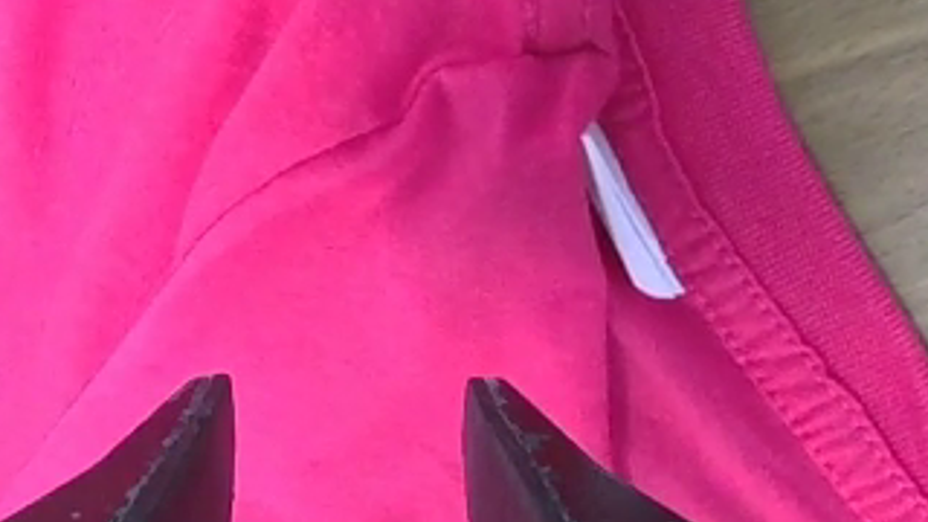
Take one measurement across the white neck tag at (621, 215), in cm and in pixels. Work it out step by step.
Actual span ≈ 2.8 cm
Edges: (583, 137), (663, 298)
Span in the image = √((663 - 583)² + (298 - 137)²) = 180 px
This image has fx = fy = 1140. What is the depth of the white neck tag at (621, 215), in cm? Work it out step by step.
Distance = focal length · actual span / span in the image = 1140 · 2.8 / 180 = 17.7 cm
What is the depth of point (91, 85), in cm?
21.9
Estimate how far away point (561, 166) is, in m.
0.17
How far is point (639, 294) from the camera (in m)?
0.18
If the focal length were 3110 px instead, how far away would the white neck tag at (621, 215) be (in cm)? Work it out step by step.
Distance = focal length · actual span / span in the image = 3110 · 2.8 / 180 = 48.4 cm
